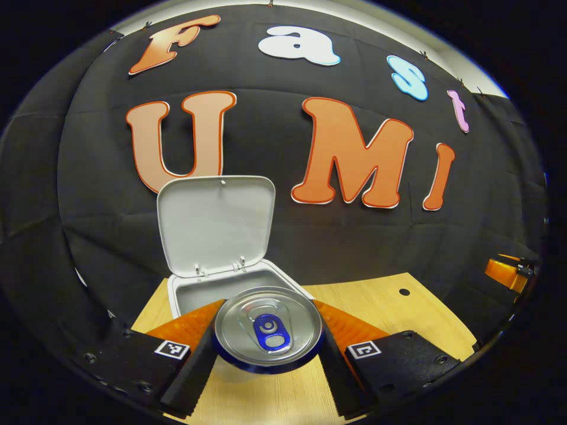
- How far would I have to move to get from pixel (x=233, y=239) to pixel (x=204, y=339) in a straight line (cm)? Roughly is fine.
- Around 28 cm, point to point.
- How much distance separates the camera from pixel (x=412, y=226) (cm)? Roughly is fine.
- Somewhere near 63 cm.
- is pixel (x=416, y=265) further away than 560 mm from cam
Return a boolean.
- True
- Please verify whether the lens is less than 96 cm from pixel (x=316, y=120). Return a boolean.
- True
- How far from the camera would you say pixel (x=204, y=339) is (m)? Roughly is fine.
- Somewhere near 0.07 m.
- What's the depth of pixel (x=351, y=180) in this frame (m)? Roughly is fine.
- Roughly 0.49 m.
